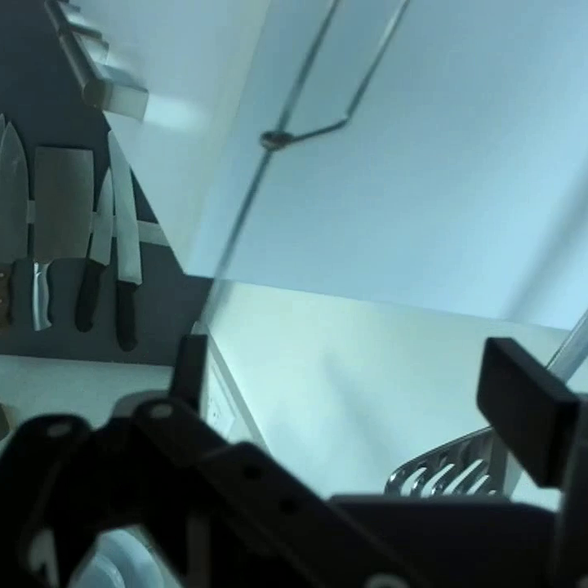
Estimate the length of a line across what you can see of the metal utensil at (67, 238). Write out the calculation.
Real size ≈ 7.6 cm
Edges: (33, 238), (87, 239)
Size in the image = √((87 − 33)² + (239 − 238)²) = 54 px
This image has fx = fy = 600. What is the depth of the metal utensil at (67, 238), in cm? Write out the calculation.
Distance from the camera = focal length × real size / size in the image = 600 × 7.6 / 54 = 84.4 cm
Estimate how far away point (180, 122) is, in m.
0.28
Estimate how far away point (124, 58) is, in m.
0.42
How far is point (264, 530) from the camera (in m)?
0.08
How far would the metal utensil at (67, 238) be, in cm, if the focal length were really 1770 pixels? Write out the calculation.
Distance from the camera = focal length × real size / size in the image = 1770 × 7.6 / 54 = 249.1 cm
